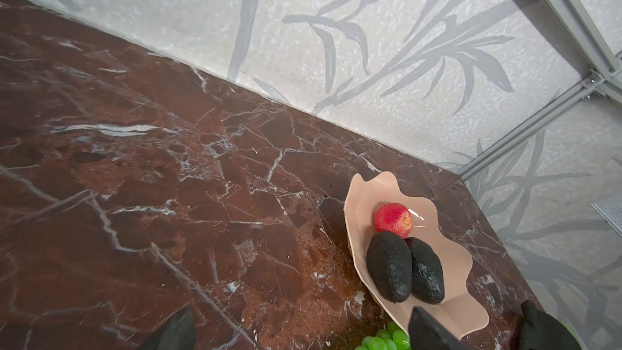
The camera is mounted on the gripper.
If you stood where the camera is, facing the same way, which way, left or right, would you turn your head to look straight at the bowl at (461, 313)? right
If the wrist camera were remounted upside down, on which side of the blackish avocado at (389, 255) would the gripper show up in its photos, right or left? right
